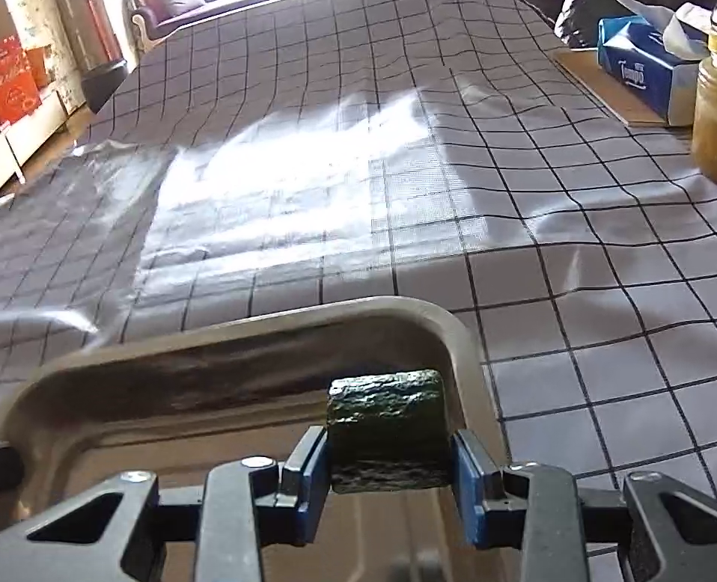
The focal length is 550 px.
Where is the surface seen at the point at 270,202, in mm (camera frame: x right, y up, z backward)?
(-63, 63, -393)

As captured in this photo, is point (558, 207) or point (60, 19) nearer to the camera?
point (558, 207)

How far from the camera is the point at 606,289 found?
276 mm

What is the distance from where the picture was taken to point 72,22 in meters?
3.516

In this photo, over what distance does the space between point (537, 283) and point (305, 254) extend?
13.6cm

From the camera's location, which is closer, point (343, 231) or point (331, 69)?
point (343, 231)

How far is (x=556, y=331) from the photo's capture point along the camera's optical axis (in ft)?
0.872

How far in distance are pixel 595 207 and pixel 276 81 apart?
451 millimetres

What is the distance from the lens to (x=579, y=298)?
27.4 centimetres

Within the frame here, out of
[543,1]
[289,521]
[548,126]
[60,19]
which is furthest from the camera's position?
[60,19]

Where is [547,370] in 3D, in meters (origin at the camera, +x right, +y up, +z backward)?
(0.088, -0.037, -0.250)

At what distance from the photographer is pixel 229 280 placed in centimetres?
32.8

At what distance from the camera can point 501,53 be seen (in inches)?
22.97

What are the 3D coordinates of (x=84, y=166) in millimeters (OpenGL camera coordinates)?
(-328, 148, -598)

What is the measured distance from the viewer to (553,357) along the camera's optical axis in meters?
0.254

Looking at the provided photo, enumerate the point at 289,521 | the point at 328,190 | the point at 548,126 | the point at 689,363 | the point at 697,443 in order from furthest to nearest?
the point at 548,126 > the point at 328,190 > the point at 689,363 > the point at 697,443 > the point at 289,521

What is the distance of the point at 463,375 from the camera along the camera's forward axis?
0.714 feet

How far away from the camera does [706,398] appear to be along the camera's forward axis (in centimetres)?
21.4

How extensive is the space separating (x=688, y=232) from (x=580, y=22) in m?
0.570

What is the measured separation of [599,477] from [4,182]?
345.8 cm

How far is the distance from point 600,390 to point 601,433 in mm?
24

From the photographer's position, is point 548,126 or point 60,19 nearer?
point 548,126

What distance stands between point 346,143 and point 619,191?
22.4 cm
